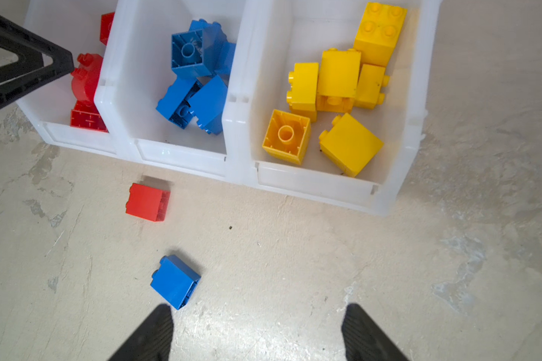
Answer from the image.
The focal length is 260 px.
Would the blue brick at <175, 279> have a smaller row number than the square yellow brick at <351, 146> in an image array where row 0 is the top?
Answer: no
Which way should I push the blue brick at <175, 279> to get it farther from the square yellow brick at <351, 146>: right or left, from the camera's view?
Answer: left
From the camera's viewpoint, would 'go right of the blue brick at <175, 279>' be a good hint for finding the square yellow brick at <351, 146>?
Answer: yes
